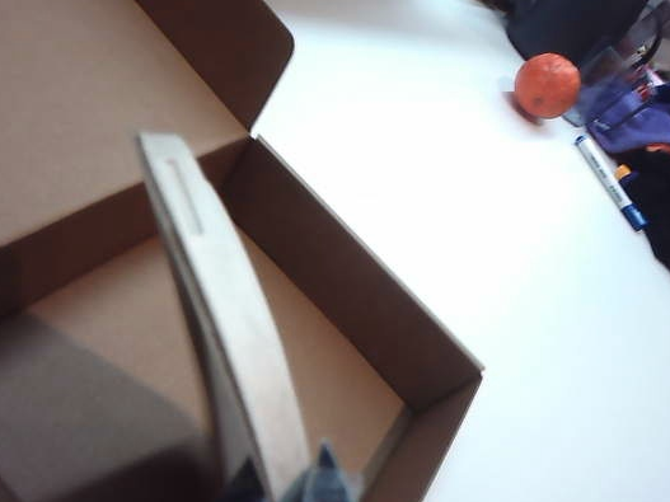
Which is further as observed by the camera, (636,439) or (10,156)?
(636,439)

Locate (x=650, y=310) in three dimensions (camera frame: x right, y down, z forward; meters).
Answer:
(0.335, 0.063, 0.612)

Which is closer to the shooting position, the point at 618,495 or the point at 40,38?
the point at 40,38

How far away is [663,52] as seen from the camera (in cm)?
137.6

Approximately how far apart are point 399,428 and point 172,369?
0.446 ft

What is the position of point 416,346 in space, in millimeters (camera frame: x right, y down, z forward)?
(46, 54, 327)

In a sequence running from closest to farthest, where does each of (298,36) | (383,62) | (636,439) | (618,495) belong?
(618,495) → (636,439) → (298,36) → (383,62)

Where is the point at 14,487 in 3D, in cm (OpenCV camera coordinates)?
(-12.4, 9.1, 22.9)

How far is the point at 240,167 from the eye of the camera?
0.336m

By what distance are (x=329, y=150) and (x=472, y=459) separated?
25.1cm

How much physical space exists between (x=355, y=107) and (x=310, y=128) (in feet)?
0.247

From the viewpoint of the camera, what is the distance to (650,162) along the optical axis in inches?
30.15

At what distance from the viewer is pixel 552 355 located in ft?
1.545

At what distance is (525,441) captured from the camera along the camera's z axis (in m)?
0.397

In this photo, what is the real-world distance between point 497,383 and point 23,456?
0.300 metres

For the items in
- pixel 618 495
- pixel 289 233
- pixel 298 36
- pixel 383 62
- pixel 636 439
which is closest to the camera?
pixel 289 233

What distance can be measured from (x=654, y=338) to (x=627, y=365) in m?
0.082

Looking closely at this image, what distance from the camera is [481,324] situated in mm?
443

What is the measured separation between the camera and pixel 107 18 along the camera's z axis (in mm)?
305

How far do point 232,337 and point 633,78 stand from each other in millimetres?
892

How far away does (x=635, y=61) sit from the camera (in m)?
0.881

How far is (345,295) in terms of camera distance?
338 millimetres

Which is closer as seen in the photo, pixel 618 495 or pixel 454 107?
pixel 618 495
